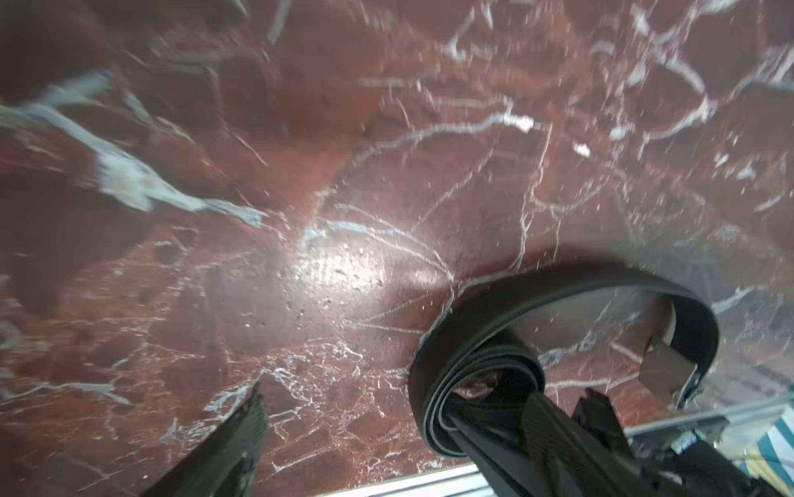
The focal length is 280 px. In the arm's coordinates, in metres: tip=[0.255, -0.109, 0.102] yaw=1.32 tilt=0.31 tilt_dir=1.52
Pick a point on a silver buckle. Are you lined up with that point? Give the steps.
Silver buckle: at (665, 369)
Where the gripper would land: (354, 277)
Error right in the picture ≈ 0.307 m
Error up in the picture ≈ -0.136 m
Picture right, in the arm's axes = (cos(yaw), sin(yaw)) = (cos(1.32), sin(1.32)) = (0.248, 0.969)
Picture up, in the arm's axes = (-sin(yaw), cos(yaw)) = (-0.969, 0.248)
Move = error right × picture right + error up × picture up = 0.307 × (0.248, 0.969) + (-0.136) × (-0.969, 0.248) = (0.208, 0.264) m
New position = tip + move = (0.255, -0.109) + (0.208, 0.264) = (0.463, 0.155) m
Distance to move = √(0.208² + 0.264²) = 0.336 m
Lined up (within 0.02 m)? 0.336 ≥ 0.02, so no
